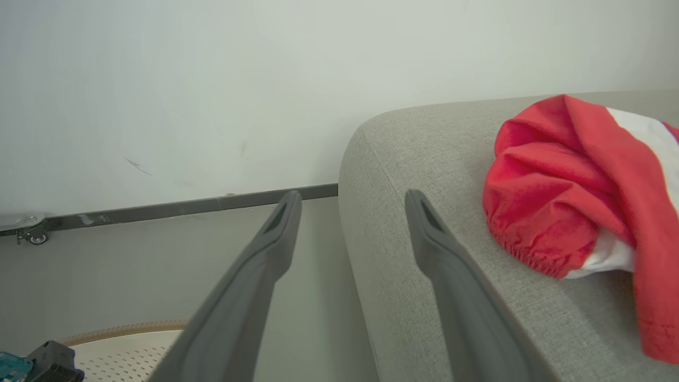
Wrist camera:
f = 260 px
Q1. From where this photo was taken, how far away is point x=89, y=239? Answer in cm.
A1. Looks like 72.0 centimetres.

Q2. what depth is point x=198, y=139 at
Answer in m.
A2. I'd estimate 0.658 metres.

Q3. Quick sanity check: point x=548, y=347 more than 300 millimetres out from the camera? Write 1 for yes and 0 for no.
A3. 0

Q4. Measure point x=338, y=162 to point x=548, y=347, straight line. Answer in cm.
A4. Somewhere around 65.6 centimetres.

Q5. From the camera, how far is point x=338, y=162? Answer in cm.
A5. It's roughly 76.4 centimetres from the lens.

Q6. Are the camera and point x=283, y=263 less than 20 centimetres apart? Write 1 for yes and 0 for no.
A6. 1

